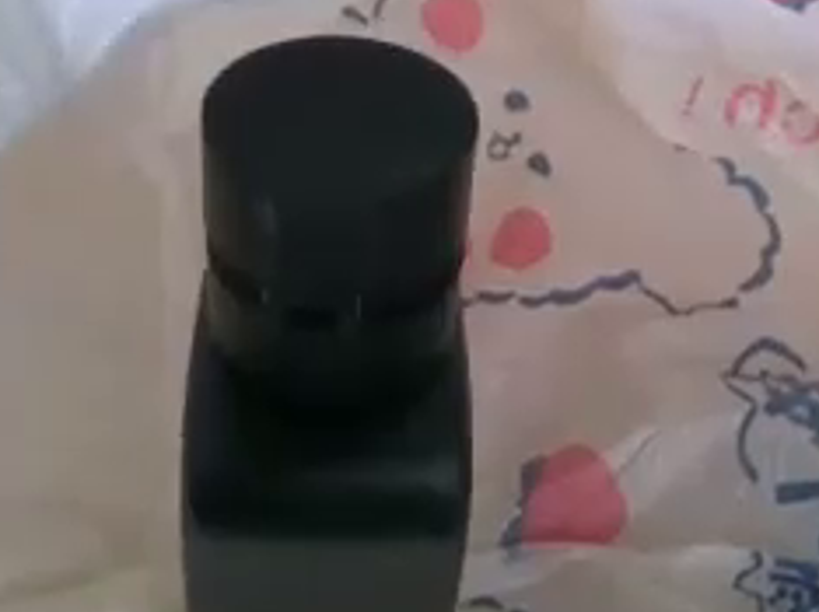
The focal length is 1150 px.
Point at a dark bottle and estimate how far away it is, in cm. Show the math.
Location: (330, 470)
Edge pixels: (183, 416), (470, 421)
Apparent span = √((470 − 183)² + (421 − 416)²) = 287 px
Physical span ≈ 3.2 cm
Depth = focal length × physical span / apparent span = 1150 × 3.2 / 287 = 12.8 cm
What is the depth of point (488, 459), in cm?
24.4
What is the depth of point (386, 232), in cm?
11.3
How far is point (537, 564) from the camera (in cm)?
22.9
